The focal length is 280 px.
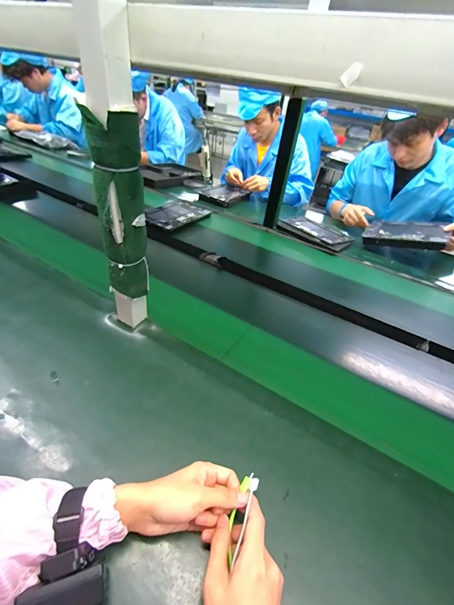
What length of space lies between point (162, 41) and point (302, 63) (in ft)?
0.53

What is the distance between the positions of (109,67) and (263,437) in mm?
515

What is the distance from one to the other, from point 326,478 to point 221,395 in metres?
0.19

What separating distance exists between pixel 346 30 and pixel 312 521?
0.50m

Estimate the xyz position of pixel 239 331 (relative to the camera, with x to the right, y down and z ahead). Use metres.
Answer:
(0.027, 0.063, 0.610)

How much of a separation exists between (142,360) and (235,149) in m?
1.33

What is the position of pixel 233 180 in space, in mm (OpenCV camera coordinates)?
(32, -572, 1326)

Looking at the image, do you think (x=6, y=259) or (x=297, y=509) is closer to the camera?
(x=297, y=509)

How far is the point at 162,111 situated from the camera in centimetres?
155.1

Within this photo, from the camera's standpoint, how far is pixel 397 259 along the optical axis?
109.1cm

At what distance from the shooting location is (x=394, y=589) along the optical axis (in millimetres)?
311

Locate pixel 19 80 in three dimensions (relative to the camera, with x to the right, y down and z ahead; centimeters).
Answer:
(-126.5, -135.6, 172.8)

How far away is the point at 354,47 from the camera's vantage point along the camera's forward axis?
23.2 centimetres

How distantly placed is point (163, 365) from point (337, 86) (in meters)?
0.45

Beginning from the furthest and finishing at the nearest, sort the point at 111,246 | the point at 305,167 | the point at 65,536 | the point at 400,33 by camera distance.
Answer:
the point at 305,167
the point at 111,246
the point at 65,536
the point at 400,33

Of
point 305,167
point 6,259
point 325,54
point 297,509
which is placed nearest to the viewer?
point 325,54

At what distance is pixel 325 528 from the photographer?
0.34 meters

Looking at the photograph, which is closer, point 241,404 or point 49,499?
point 49,499

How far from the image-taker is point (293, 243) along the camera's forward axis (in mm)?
1033

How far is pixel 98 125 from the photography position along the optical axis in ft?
1.14

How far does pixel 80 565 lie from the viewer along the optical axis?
0.26 meters

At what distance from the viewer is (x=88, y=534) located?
0.28 meters

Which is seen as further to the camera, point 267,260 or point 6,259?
point 267,260
